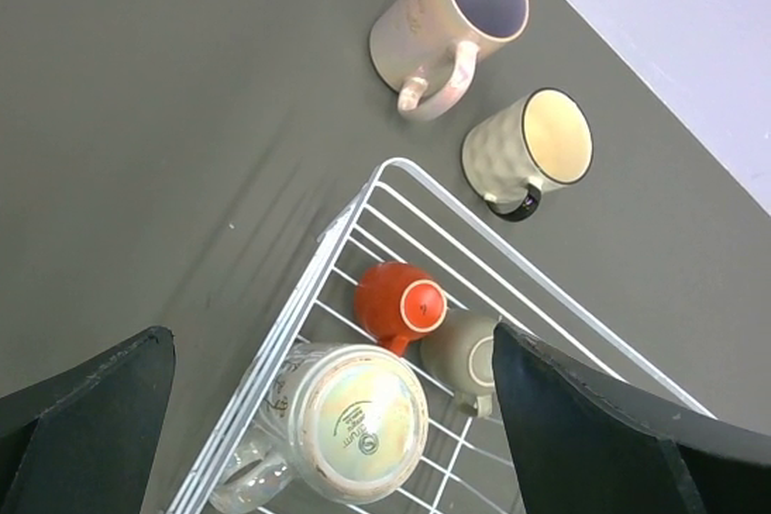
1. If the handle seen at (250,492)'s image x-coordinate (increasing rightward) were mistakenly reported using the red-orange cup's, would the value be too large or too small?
too large
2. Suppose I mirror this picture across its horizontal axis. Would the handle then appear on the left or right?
left
